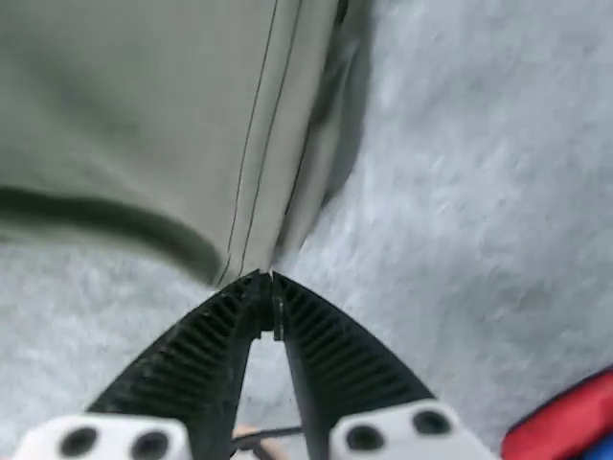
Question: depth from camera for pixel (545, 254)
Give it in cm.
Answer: 19.2 cm

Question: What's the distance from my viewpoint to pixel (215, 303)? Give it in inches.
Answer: 4.5 in

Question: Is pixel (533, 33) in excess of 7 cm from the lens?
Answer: Yep

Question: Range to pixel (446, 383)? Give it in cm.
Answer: 23.6 cm

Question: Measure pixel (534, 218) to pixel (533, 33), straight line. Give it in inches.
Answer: 2.9 in

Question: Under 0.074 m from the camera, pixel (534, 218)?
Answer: Nope

